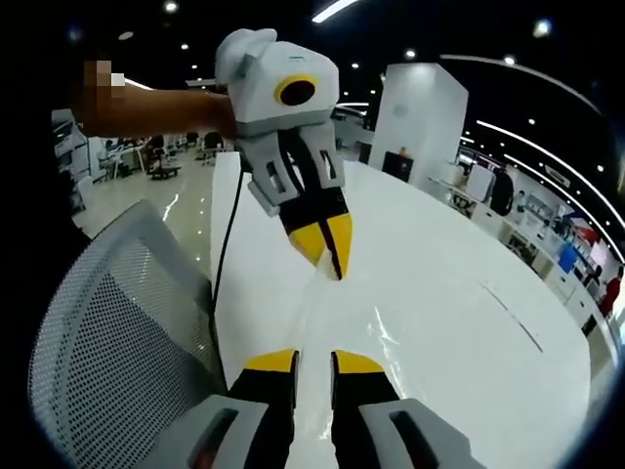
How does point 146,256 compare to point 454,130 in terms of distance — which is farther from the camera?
point 454,130

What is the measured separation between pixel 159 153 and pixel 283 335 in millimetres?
5263

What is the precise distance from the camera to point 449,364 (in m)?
0.216

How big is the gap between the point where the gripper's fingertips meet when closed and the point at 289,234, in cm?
7.7

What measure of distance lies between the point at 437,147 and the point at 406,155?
448mm

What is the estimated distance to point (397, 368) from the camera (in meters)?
0.214

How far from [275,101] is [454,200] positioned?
2535 millimetres

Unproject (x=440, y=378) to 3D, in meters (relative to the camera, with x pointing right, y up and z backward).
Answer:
(0.174, -0.172, -0.198)

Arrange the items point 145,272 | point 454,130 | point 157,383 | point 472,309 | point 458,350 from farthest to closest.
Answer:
point 454,130
point 472,309
point 458,350
point 145,272
point 157,383

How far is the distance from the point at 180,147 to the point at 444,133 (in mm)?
6084

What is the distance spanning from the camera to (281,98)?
0.331 ft

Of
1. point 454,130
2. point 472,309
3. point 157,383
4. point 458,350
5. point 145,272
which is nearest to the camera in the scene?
point 157,383

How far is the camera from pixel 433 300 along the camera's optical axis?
1.083 feet

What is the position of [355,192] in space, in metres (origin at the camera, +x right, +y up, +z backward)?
(0.179, 0.238, -0.806)

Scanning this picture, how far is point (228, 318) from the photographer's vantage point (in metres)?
0.246

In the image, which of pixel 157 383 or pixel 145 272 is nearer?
pixel 157 383

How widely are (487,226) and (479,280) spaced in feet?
5.725

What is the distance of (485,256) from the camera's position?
548 millimetres

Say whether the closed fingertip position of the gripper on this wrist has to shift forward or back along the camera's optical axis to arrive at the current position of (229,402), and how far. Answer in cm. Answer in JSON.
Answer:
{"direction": "back", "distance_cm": 7.4}

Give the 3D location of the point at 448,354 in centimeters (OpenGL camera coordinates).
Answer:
(20.5, -15.5, -23.1)

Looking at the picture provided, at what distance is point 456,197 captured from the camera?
6.210 feet

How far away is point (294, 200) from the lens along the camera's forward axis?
148mm

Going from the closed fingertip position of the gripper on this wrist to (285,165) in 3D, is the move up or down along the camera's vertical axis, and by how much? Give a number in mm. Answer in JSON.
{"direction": "up", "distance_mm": 121}

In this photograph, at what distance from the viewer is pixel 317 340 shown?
0.242 m

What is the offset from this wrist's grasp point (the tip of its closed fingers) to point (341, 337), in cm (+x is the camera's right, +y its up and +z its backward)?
(2.7, -5.7, -12.2)

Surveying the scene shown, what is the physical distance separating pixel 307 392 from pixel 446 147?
9.281ft

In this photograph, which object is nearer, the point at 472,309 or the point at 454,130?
the point at 472,309
